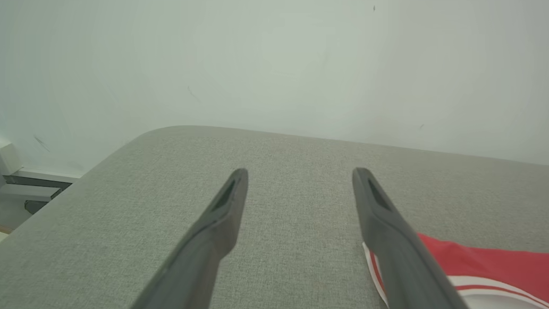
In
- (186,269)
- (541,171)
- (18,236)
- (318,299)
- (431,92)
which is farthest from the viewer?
(431,92)

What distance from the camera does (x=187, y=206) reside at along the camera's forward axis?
1.006ft

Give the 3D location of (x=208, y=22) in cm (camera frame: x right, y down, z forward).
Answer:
(-14.1, -28.3, 57.8)

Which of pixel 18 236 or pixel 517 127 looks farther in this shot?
pixel 517 127

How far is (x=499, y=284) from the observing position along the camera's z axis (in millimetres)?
188

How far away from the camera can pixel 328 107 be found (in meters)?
0.635

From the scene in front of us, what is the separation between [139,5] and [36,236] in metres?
0.502

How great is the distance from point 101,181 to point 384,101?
0.585m

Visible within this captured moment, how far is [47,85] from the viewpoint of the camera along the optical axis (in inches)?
26.54

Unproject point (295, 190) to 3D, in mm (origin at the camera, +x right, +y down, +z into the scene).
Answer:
(27, 47, 331)

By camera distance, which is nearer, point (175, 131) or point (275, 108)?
point (175, 131)

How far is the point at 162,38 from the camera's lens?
1.970 ft

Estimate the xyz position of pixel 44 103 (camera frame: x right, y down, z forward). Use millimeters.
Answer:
(-591, -131, 698)

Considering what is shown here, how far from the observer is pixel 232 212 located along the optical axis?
3.42 inches

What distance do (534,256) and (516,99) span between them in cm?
53.0

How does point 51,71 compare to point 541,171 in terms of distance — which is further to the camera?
point 51,71

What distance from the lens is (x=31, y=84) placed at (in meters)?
0.677

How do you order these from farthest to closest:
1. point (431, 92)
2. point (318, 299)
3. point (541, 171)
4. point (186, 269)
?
point (431, 92) > point (541, 171) > point (318, 299) > point (186, 269)

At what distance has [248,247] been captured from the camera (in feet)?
0.839

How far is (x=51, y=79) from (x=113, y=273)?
2.160 ft

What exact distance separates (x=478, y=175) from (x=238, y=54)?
0.534 meters

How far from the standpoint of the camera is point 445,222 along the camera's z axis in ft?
0.943

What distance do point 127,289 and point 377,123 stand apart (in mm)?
603
